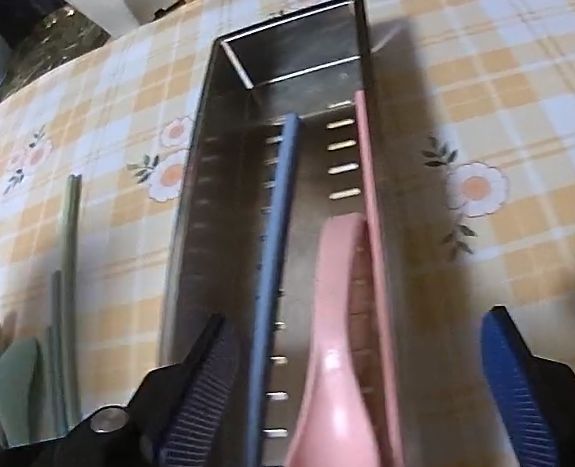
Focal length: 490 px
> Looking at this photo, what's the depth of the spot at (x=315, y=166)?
9.9 inches.
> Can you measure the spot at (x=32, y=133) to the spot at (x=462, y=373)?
16.3 inches.
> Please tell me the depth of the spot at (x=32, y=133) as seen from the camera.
16.0 inches.
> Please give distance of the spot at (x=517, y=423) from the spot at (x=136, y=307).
8.2 inches.
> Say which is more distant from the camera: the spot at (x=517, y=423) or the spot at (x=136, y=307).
The spot at (x=136, y=307).
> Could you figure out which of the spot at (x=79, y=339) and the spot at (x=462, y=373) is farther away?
The spot at (x=79, y=339).
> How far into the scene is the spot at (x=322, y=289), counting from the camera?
7.5 inches.
